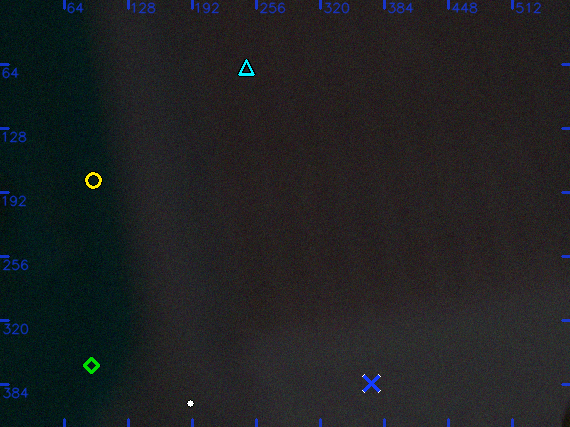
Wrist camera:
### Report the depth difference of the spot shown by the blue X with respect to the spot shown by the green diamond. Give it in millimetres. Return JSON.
{"result_mm": 81}

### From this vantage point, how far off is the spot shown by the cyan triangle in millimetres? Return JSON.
{"result_mm": 325}

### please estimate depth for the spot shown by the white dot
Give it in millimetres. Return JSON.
{"result_mm": 203}

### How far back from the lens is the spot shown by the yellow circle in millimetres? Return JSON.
{"result_mm": 204}

